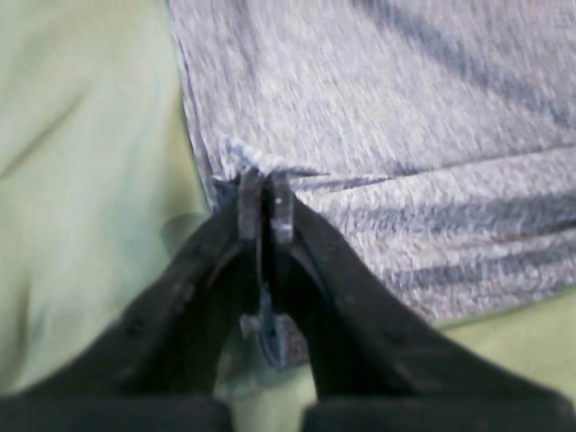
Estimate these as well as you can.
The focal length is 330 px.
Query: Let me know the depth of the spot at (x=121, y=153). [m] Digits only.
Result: 0.15
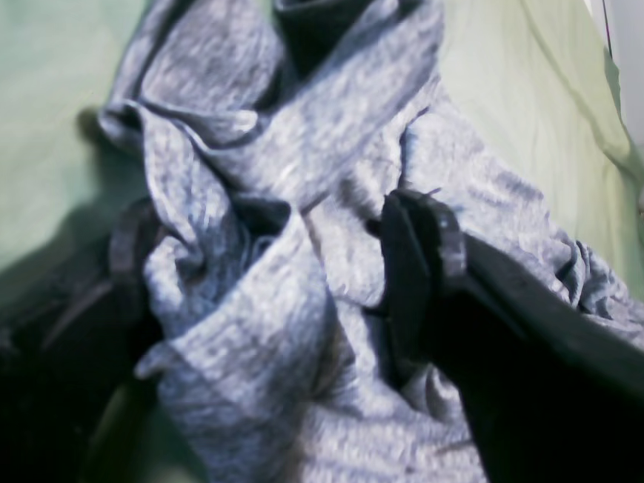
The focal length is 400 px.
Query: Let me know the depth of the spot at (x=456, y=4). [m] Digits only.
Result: 0.26
